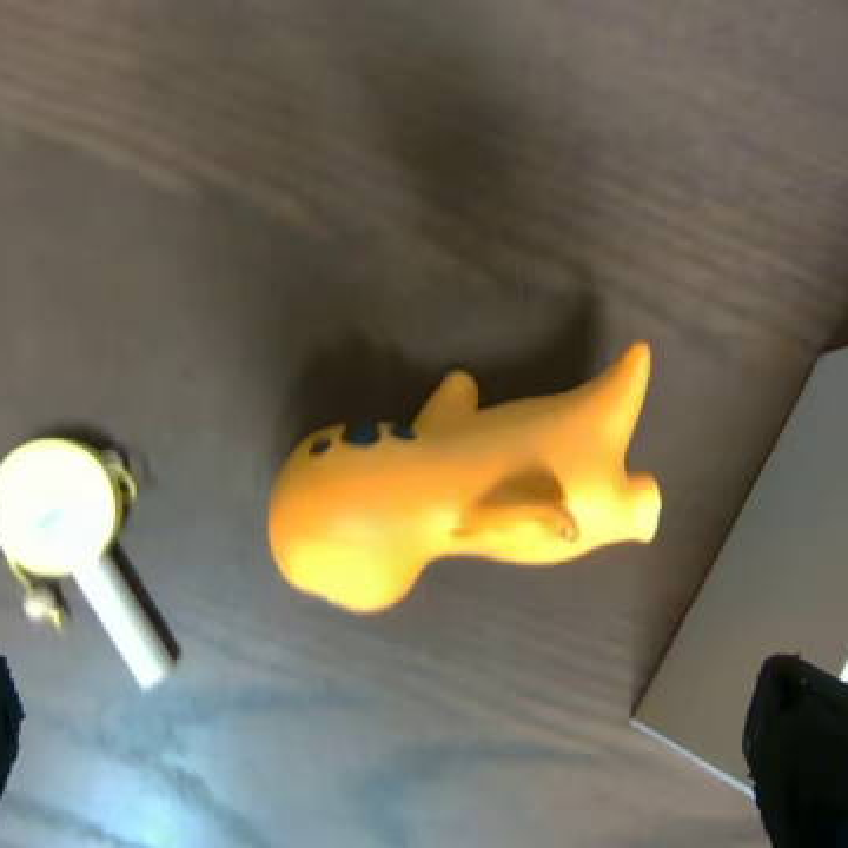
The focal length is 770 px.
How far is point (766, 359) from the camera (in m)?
0.343
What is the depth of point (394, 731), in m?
0.307
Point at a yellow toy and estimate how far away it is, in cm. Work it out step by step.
Pixel: (498, 484)
Endpoints: (269, 530), (630, 436)
Size in the image = √((630 - 269)² + (530 - 436)²) = 373 px
Physical size ≈ 13.1 cm
Distance = focal length · physical size / size in the image = 770 · 13.1 / 373 = 27.0 cm
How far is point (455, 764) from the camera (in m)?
0.308
